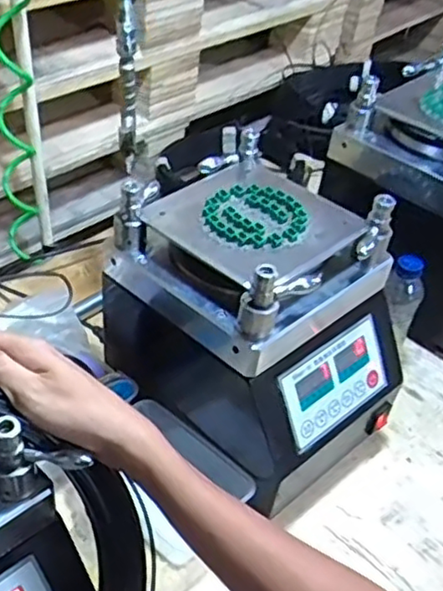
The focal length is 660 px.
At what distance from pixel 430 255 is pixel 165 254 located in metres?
0.44

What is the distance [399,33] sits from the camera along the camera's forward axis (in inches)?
73.52

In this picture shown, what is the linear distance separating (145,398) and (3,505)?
0.32m

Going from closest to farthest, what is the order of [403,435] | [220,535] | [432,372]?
[220,535] → [403,435] → [432,372]

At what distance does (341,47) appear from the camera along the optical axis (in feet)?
5.24

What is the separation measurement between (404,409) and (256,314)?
15.23 inches

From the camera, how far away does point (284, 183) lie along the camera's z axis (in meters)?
0.74

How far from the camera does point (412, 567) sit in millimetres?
706

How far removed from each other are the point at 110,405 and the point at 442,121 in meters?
0.63

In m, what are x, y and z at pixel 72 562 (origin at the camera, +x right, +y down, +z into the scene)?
(-0.118, 0.213, 0.489)

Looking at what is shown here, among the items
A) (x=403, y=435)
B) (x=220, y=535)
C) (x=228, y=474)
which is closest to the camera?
(x=220, y=535)

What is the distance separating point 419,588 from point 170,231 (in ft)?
1.50

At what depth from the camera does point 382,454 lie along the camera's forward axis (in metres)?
0.83

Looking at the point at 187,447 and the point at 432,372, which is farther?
the point at 432,372

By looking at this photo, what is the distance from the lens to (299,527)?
731 millimetres

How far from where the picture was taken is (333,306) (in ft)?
2.48

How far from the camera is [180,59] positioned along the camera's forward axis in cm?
123.2

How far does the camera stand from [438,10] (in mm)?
1895

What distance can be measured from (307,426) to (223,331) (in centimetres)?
14.6

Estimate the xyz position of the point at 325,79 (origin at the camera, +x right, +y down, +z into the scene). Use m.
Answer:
(0.202, -0.425, 1.454)

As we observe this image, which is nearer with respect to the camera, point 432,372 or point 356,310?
point 356,310

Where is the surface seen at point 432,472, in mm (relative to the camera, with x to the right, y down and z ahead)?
(255, 218, 810)

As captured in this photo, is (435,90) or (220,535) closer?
(220,535)
